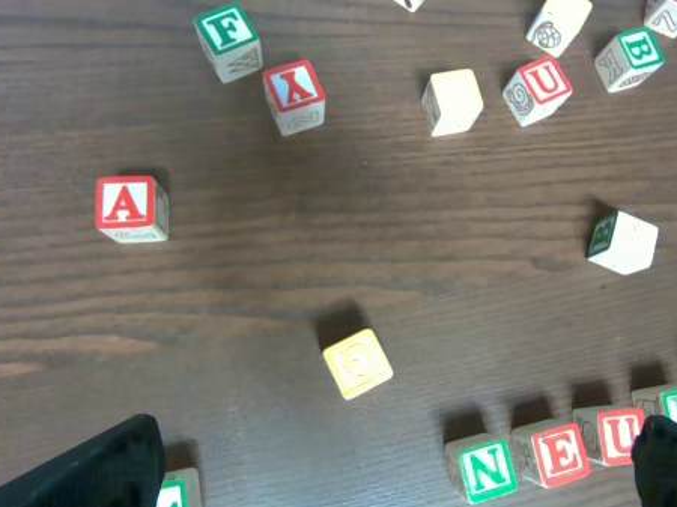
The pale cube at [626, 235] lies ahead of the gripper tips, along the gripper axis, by 22.2 cm.
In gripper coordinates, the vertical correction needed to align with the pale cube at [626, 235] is 4.5 cm down.
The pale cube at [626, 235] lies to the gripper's right.
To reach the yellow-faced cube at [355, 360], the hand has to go left.
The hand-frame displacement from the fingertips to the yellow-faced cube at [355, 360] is 2.1 cm to the left, 9.1 cm down and 15.0 cm forward.
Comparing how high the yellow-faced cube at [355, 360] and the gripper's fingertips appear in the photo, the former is higher.
